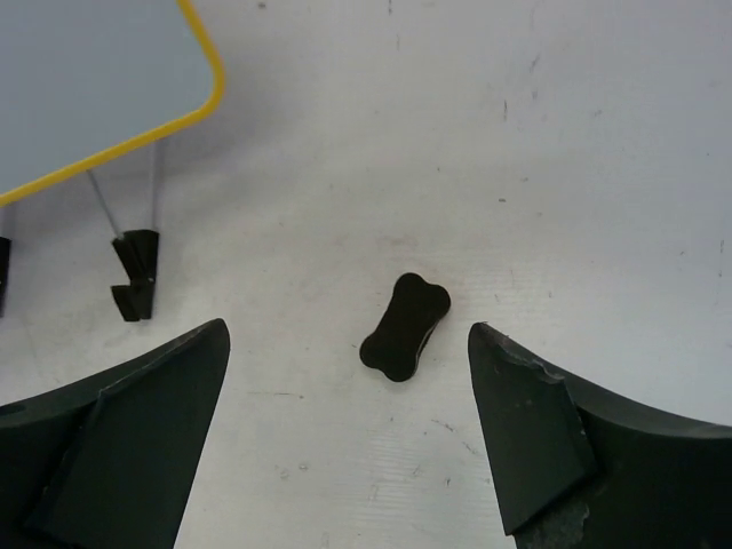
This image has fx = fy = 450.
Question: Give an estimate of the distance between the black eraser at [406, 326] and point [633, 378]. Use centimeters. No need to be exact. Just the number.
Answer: 15

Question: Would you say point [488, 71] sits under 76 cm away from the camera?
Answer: Yes

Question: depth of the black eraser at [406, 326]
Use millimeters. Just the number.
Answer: 303

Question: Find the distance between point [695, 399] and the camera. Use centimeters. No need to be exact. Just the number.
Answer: 28

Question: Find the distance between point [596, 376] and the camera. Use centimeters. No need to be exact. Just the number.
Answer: 29

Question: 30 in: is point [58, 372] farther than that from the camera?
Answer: No

